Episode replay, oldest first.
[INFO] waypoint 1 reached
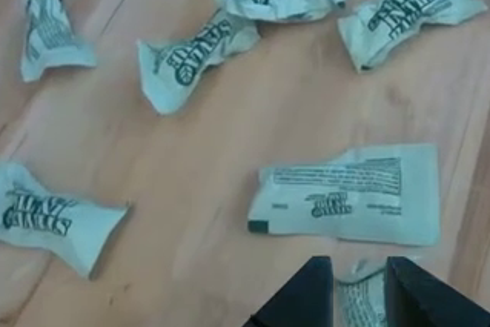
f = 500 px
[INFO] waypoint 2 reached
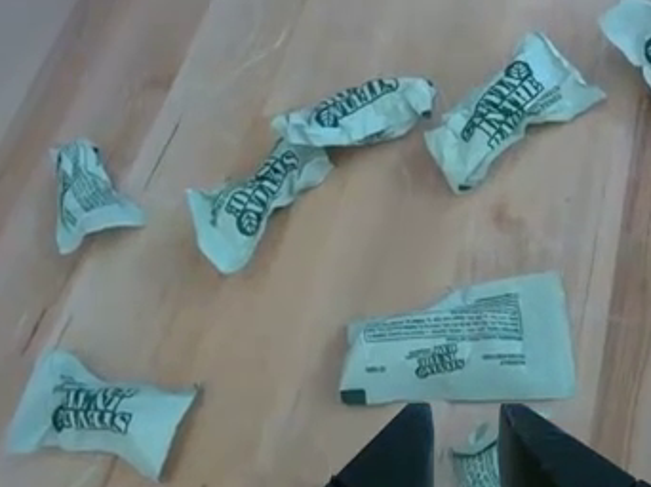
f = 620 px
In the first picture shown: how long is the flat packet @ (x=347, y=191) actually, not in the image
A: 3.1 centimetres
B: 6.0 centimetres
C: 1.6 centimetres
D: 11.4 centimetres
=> B
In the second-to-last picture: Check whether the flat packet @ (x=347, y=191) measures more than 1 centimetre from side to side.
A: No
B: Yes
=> B
